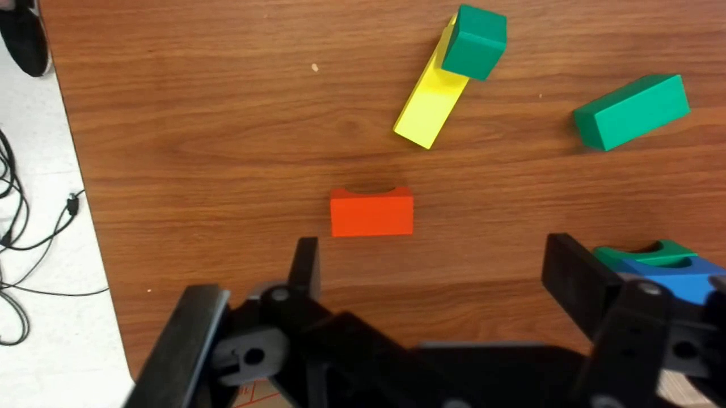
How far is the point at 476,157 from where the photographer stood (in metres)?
0.326

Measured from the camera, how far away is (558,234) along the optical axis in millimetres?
152

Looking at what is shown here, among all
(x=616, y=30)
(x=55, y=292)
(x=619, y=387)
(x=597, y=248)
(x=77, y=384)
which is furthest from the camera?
(x=77, y=384)

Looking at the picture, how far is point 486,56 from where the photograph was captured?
0.247m

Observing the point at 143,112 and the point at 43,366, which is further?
the point at 43,366

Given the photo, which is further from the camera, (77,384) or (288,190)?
(77,384)

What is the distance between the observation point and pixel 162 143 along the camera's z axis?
1.061 ft

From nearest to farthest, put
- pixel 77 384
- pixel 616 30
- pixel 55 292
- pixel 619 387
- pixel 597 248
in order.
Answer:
1. pixel 619 387
2. pixel 616 30
3. pixel 597 248
4. pixel 55 292
5. pixel 77 384

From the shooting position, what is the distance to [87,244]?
3.683ft

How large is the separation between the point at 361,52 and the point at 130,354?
33.2 centimetres

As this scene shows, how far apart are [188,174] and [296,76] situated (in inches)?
4.58

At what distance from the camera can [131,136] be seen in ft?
1.057

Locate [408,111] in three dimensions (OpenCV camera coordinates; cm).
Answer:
(3.2, -6.8, 30.1)

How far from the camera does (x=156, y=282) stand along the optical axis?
357 mm

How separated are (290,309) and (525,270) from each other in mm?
293

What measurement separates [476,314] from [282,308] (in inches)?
11.52

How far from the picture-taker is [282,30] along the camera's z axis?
30.1cm

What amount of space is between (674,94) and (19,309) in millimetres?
1527

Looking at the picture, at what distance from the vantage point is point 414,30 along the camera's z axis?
300 millimetres

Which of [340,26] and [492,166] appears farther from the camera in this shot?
[492,166]

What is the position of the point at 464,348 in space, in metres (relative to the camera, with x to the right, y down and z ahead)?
(0.023, 0.033, 0.095)

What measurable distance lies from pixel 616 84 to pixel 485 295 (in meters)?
0.194

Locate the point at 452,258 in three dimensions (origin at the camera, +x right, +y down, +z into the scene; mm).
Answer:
(75, 45, 350)
